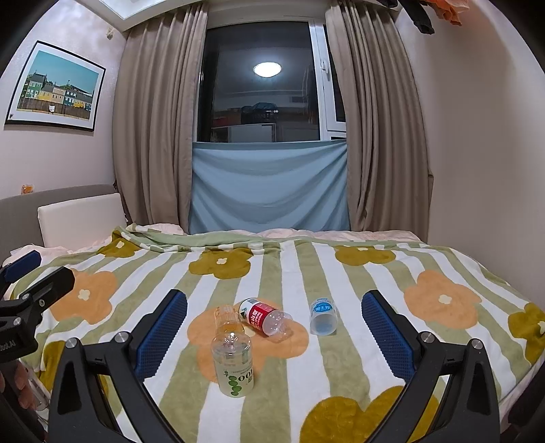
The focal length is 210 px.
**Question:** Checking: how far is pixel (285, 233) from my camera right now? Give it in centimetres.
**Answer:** 113.2 cm

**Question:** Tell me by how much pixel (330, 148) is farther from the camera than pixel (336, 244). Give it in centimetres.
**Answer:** 41.5 cm

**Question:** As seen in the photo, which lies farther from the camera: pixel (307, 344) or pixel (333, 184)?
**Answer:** pixel (333, 184)

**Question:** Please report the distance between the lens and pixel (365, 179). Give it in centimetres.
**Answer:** 116.5 cm

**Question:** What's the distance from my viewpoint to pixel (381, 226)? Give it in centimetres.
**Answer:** 126.1 cm

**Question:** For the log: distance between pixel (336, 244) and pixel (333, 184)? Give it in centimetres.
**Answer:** 62.6 cm

